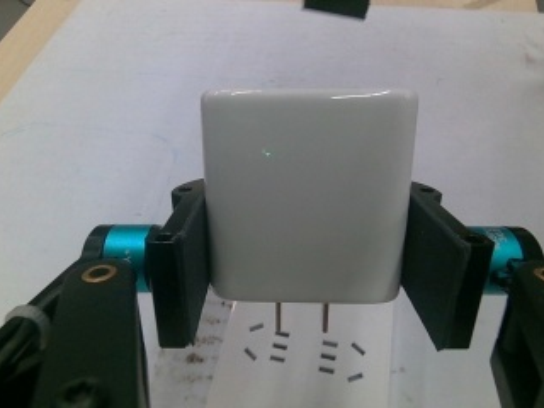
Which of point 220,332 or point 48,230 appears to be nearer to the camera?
point 220,332

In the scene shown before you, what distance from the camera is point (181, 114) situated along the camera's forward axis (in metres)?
0.33

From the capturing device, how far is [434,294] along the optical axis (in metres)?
0.08

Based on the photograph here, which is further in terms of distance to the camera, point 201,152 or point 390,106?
point 201,152

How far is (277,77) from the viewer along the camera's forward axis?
1.128ft

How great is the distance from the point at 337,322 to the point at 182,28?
0.35m

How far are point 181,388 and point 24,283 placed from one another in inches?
5.43

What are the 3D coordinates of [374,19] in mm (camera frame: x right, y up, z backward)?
(105, 188, -374)

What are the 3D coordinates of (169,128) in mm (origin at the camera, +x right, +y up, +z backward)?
(-90, 66, -320)

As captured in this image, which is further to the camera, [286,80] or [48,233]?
[286,80]

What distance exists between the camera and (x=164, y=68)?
363 millimetres

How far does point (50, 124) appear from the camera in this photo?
0.33 meters

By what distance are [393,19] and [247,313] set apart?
32.9cm

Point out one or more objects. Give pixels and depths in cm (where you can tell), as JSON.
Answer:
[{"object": "charger", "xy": [308, 194]}, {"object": "power strip", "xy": [308, 352], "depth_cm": 19.0}]

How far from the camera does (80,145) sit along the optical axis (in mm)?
318

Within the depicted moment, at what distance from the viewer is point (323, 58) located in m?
0.35

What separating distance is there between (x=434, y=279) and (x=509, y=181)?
23.2 centimetres

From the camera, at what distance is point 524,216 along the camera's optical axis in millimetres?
250
